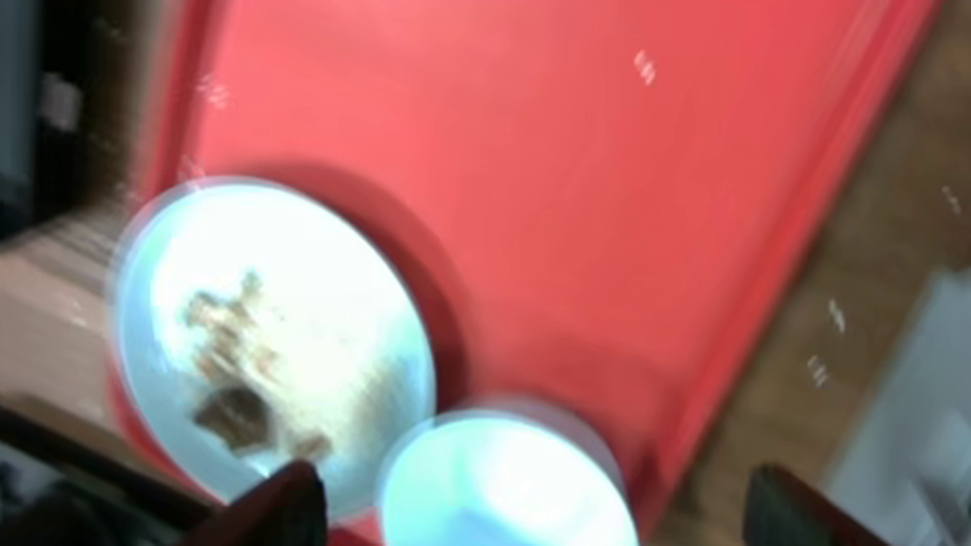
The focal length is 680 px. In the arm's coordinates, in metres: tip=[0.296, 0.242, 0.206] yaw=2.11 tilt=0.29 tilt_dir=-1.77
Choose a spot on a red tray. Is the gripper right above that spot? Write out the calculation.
Red tray: at (551, 61)
Where the gripper would land: (640, 212)
Gap right in the picture ~ -0.041 m
Gap up in the picture ~ 0.065 m
Picture right, in the arm's axes = (cos(yaw), sin(yaw)) = (cos(2.11), sin(2.11)) = (-0.513, 0.858)
Picture up, in the arm's axes = (-sin(yaw), cos(yaw)) = (-0.858, -0.513)
Move = gap right * picture right + gap up * picture up = -0.041 * (-0.513, 0.858) + 0.065 * (-0.858, -0.513) = (-0.035, -0.069) m
Goal = tip + move = (0.296, 0.242) + (-0.035, -0.069) = (0.261, 0.173) m
Distance to move = sqrt((-0.035)**2 + (-0.069)**2) = 0.077 m
Lined up (within 0.02 m)? 0.077 >= 0.02, so no
